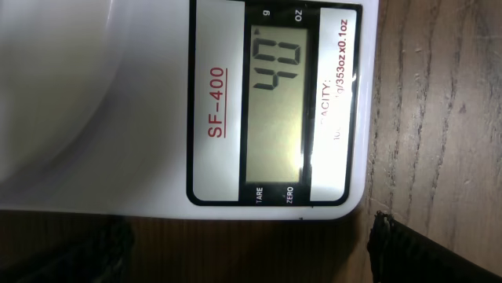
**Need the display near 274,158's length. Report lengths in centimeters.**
About 5.2 cm.

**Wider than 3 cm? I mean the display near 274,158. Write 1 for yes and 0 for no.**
0

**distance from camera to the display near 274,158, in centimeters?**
About 8.8 cm.

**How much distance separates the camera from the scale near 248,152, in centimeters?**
About 8.8 cm.

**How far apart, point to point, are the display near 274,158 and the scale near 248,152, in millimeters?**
About 9 mm.

